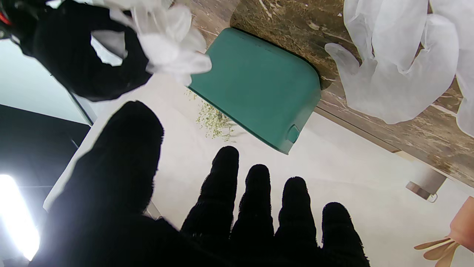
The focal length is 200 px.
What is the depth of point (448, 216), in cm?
44.1
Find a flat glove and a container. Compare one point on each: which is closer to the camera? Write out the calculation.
Flat glove: at (396, 70), depth ≈ 18.6 cm
Container: at (255, 85), depth ≈ 34.1 cm
Comparison: 18.6 < 34.1
Closer: flat glove
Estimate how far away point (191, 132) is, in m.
0.82
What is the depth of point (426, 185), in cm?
47.2
